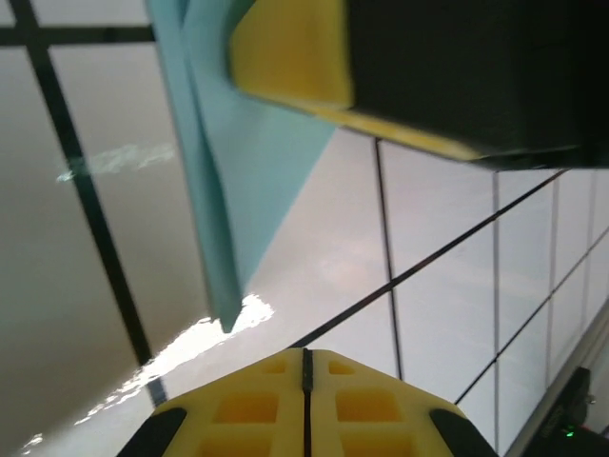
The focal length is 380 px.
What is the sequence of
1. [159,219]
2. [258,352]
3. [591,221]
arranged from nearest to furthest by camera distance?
[159,219]
[258,352]
[591,221]

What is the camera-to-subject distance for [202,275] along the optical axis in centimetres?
10.5

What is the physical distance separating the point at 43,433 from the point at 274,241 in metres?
0.074

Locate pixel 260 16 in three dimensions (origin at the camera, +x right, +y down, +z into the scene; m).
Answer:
(-0.010, -0.049, 0.086)

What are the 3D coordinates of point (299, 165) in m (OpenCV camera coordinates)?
(-0.001, -0.021, 0.121)

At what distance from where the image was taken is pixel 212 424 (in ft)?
0.198

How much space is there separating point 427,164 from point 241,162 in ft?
0.312

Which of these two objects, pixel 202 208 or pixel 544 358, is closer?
pixel 202 208

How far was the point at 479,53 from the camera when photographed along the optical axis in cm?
6.8

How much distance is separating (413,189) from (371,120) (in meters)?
0.091

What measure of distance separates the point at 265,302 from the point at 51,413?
6.0 cm

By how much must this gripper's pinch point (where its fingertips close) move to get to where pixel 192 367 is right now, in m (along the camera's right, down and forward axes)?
(-0.033, 0.005, 0.013)

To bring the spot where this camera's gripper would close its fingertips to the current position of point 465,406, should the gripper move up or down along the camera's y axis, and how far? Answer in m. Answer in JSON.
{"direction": "down", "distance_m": 0.074}

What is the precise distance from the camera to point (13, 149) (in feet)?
0.245

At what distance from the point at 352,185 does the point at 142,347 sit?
0.087 m

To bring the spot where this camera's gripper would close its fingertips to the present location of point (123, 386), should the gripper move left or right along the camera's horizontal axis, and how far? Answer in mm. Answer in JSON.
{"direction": "left", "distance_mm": 47}

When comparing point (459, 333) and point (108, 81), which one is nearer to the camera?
point (108, 81)

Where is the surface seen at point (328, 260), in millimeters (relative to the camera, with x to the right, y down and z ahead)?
(9, 11, 136)

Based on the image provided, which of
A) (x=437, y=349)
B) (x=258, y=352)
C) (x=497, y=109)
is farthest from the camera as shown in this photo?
(x=437, y=349)

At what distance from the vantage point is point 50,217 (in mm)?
80

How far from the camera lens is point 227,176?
0.106 m

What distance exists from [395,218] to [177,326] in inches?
3.81

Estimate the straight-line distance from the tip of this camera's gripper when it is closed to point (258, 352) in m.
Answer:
0.032

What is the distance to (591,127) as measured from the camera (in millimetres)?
73

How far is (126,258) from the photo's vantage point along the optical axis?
0.091 meters

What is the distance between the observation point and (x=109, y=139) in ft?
0.280

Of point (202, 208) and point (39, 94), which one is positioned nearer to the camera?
point (39, 94)
